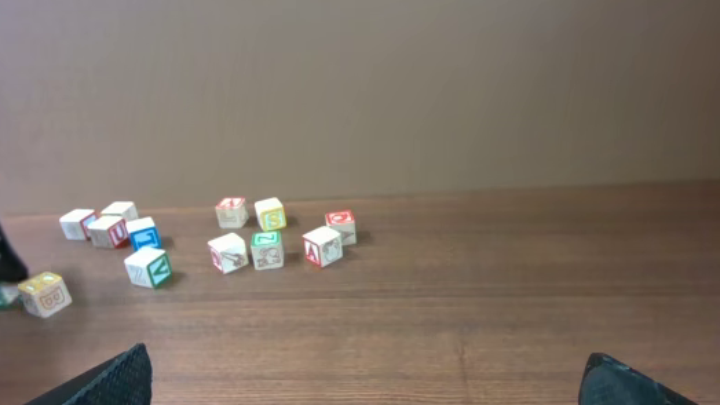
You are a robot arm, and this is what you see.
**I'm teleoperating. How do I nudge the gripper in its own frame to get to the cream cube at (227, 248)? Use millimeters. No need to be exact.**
left 147 mm / down 158 mm / forward 336 mm

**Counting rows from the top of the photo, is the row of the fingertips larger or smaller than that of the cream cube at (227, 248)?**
larger

